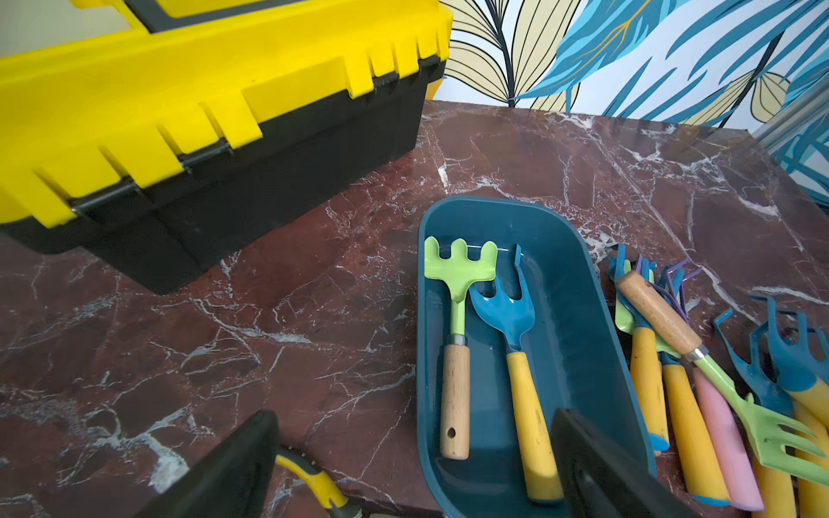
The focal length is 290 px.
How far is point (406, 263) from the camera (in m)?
0.319
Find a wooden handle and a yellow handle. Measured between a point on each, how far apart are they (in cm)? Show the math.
Wooden handle: pixel (657, 311), depth ≈ 27.4 cm
Yellow handle: pixel (646, 373), depth ≈ 25.4 cm
Offset across the image ≈ 5.4 cm
Depth offset = 27.4 − 25.4 = 2.0 cm
Straight-line distance = √(offset across the image² + depth offset²) = √(5.4² + 2.0²) = 5.8 cm
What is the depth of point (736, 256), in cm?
40.0
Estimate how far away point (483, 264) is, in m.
0.293
